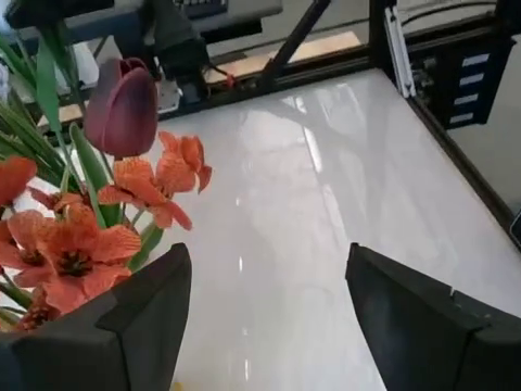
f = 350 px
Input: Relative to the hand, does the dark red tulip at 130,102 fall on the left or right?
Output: left
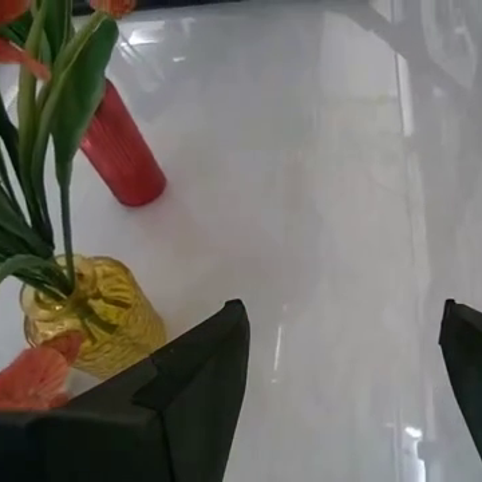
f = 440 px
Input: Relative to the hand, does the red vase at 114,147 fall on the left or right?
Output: left
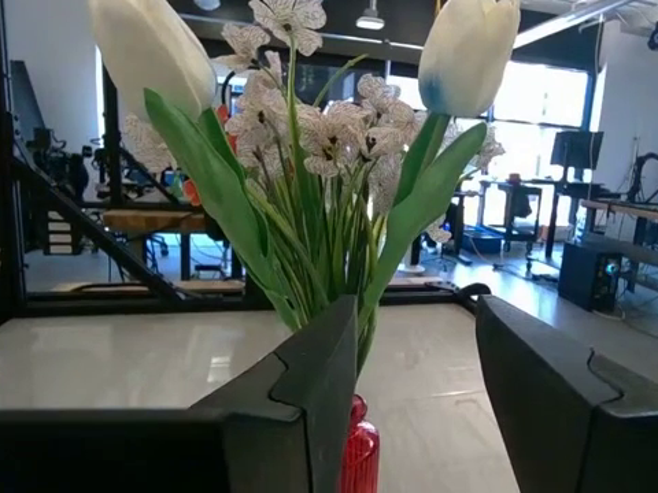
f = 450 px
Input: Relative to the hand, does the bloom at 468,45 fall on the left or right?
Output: right
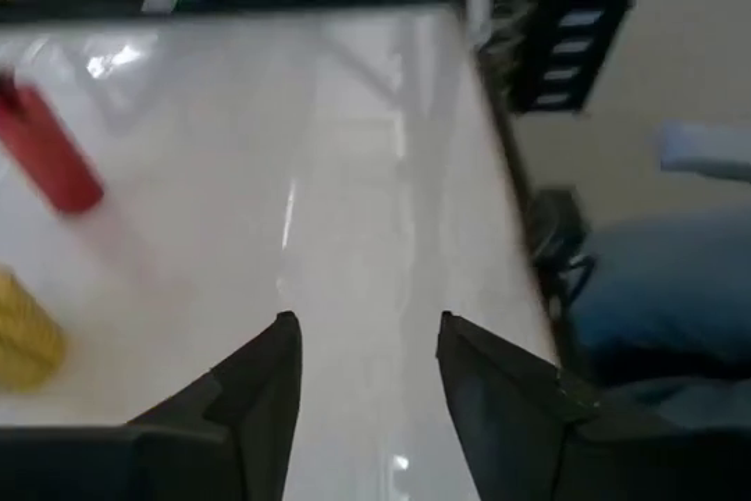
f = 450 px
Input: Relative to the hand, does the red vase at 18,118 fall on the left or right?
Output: left
